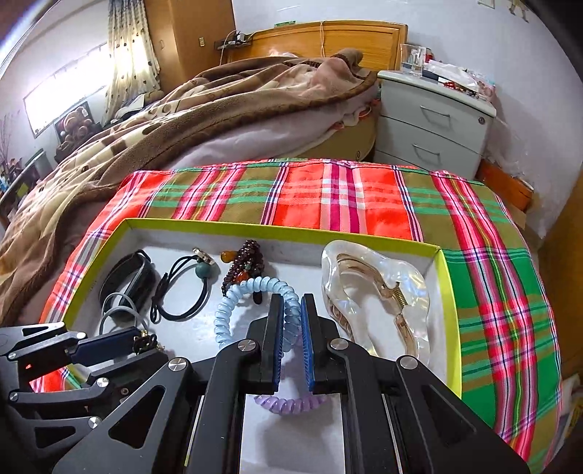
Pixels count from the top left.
Query: Please report the distance between the lens and the nightstand located at (433, 123).
1) 0.518 meters
2) 5.083 meters
3) 2.374 meters
4) 1.109 meters
Result: 1
Query: The spot at pixel (382, 128): less than 0.3 meters from camera?
1) No
2) Yes
Result: 1
Query: which is deeper the spot at pixel (438, 339) or the bed located at (182, 120)
1) the bed located at (182, 120)
2) the spot at pixel (438, 339)
Result: 1
Query: Let me know the depth of the spot at pixel (98, 236).
1) 0.096 meters
2) 0.205 meters
Result: 2
Query: What distance is the spot at pixel (173, 222) from the camera at?
1) 0.167 meters
2) 0.093 meters
Result: 1
